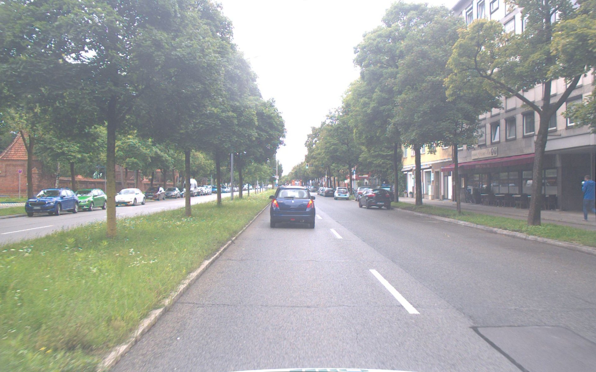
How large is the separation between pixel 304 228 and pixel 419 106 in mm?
11501

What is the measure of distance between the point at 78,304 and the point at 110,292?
1.75 feet

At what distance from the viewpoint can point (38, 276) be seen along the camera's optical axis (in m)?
6.34

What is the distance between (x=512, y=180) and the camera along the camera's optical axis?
119 feet

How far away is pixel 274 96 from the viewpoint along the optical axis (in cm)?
4078

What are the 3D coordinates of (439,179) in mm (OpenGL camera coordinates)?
(12754, 343, -46675)

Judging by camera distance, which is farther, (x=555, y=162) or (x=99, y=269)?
(x=555, y=162)

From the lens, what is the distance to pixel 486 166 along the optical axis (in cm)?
3643

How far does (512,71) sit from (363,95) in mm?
16965

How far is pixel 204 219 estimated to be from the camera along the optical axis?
17.8m

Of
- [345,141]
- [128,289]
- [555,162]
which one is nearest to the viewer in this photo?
[128,289]

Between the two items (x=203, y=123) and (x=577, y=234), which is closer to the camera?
(x=577, y=234)

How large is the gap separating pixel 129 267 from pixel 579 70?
10153mm

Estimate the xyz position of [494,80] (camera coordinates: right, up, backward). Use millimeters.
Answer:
(7096, 3612, -18522)

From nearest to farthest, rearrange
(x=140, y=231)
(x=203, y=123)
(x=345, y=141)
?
(x=140, y=231)
(x=203, y=123)
(x=345, y=141)

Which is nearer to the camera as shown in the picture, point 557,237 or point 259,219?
point 557,237

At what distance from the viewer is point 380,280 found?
27.5 feet

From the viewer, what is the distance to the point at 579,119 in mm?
12866

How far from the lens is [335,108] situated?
2729 inches

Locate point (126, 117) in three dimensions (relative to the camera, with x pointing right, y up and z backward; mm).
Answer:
(-4202, 1496, -11927)

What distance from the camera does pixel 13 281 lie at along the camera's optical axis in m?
6.09

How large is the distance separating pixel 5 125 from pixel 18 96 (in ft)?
64.0

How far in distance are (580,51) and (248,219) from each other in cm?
1240
